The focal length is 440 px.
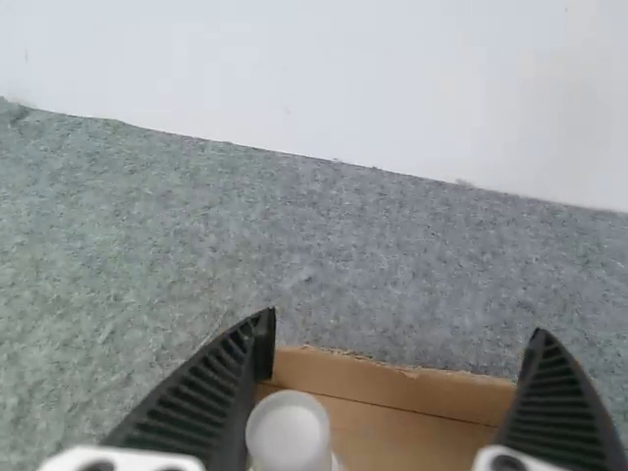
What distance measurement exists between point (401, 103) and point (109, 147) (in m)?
0.243

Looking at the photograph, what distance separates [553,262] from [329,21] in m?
0.215

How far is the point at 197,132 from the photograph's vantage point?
0.382 meters

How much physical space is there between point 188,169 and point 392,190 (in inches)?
6.38

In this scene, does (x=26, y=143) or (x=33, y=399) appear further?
(x=26, y=143)

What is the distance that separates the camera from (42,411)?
25.9cm

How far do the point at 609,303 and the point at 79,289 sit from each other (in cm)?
34.5

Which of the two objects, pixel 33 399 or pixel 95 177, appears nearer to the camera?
pixel 33 399

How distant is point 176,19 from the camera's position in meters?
0.311

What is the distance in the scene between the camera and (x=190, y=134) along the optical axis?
1.266 ft

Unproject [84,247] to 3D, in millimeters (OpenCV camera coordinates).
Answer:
(-163, 10, 322)

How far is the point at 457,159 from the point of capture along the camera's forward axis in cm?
32.7

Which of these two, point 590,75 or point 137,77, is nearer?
point 590,75

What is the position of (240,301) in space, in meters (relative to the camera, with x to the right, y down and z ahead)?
(-0.045, 0.044, 0.289)

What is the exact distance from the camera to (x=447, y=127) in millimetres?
309

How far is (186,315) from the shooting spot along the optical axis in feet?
0.936

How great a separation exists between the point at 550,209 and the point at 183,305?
262mm

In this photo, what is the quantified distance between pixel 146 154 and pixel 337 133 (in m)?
0.159

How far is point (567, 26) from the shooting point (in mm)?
241

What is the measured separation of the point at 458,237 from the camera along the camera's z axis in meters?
0.312

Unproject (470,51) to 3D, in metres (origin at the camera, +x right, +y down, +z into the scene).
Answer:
(0.096, -0.109, 0.268)
